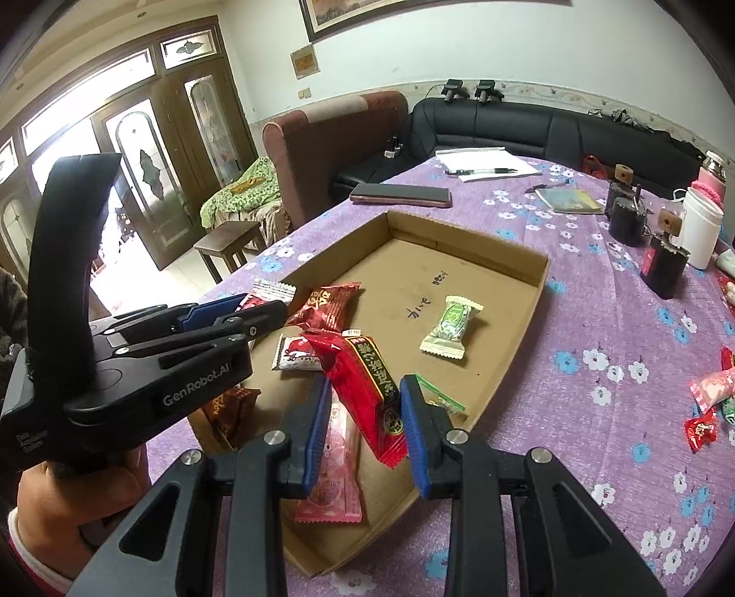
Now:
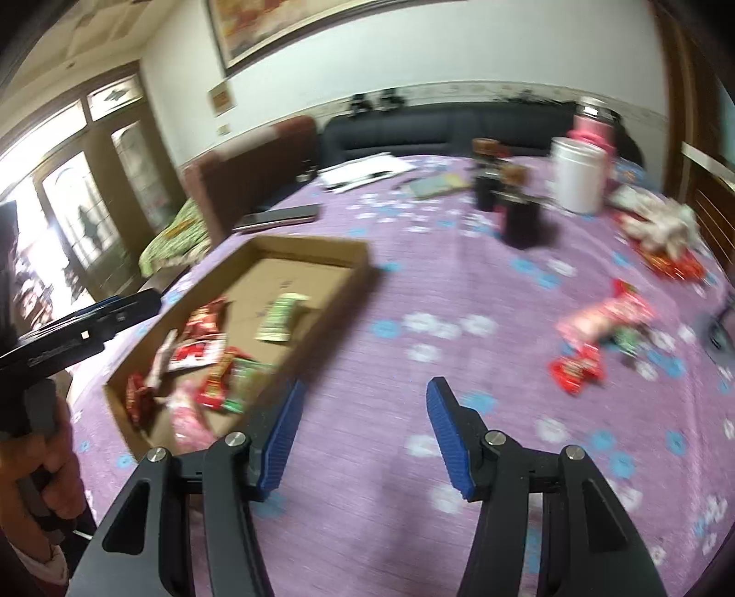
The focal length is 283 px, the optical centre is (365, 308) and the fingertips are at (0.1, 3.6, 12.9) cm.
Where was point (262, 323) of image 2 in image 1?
[433, 331]
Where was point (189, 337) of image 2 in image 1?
[299, 325]
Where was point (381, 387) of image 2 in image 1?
[566, 430]
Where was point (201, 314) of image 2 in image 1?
[321, 299]
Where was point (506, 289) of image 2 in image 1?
[655, 338]
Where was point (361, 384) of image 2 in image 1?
[548, 424]
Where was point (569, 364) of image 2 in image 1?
[698, 425]
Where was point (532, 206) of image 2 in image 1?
[679, 258]
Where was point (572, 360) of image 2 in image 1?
[701, 422]
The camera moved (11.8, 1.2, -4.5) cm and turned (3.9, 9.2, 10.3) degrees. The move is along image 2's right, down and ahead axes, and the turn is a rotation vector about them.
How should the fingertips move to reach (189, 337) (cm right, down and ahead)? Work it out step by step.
Match in image 1: (299, 325)
Lens distortion: too large to triangulate
Depth ≈ 27.2 cm
Right of the camera ≈ -19.7 cm
Down from the camera ≈ 3.2 cm
From the fingertips = (right, down, depth) - fingertips = (-19.7, 3.2, 27.2) - (0.1, 3.6, 12.9) = (-19.8, -0.4, 14.3) cm
Is that point where the fingertips would close? no
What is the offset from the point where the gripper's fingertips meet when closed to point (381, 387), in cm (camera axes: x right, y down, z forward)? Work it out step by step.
Match in image 1: (566, 430)
Lens distortion: too large to triangulate
Depth ≈ 20.6 cm
Right of the camera ≈ 1.1 cm
Down from the camera ≈ 5.9 cm
From the fingertips = (right, down, depth) - fingertips = (1.1, 5.9, 20.6) - (0.1, 3.6, 12.9) = (1.0, 2.3, 7.7) cm
Is that point where the fingertips would close? no
